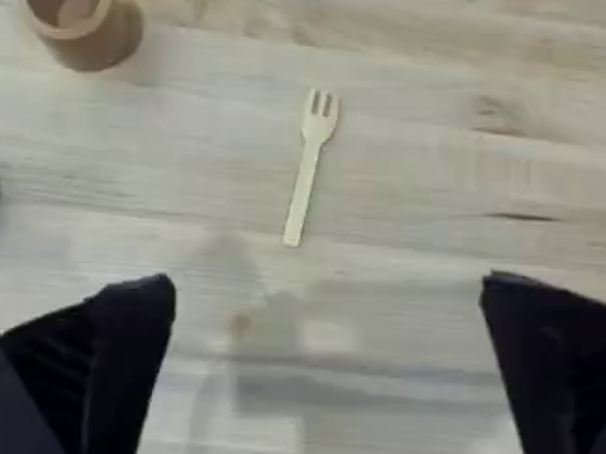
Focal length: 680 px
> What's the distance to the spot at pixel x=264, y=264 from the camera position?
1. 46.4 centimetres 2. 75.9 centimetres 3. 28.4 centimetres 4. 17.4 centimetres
1. 46.4 centimetres
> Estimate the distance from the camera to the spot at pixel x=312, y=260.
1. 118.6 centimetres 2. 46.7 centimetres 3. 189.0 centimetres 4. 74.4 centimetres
2. 46.7 centimetres
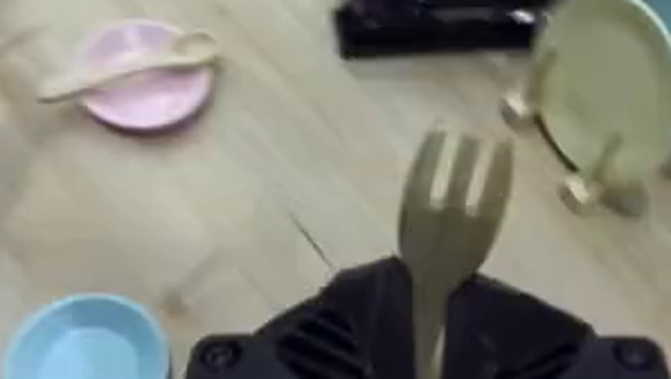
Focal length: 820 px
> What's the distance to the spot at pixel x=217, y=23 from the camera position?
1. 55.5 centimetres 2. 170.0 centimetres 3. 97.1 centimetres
1. 55.5 centimetres
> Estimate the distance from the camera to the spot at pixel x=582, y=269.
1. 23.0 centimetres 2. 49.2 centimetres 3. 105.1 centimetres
2. 49.2 centimetres
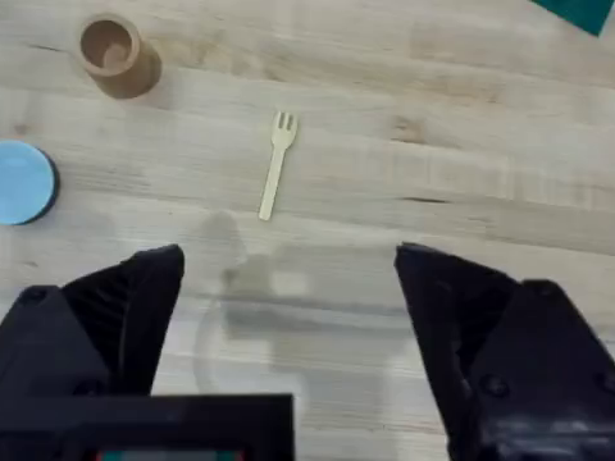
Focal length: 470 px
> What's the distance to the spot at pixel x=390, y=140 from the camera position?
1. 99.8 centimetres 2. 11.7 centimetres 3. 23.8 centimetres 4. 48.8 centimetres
4. 48.8 centimetres
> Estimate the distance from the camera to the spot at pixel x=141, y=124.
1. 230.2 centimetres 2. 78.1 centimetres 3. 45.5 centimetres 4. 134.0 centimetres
3. 45.5 centimetres
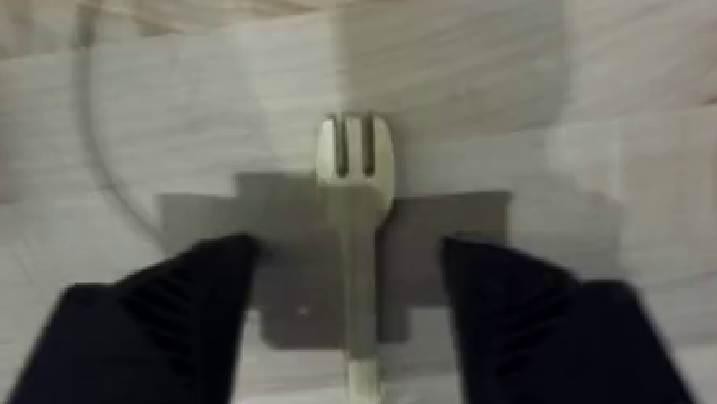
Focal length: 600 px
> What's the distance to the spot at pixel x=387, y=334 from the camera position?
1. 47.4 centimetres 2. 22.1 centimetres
2. 22.1 centimetres
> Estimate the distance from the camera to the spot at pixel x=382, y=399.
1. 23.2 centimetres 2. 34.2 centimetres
1. 23.2 centimetres
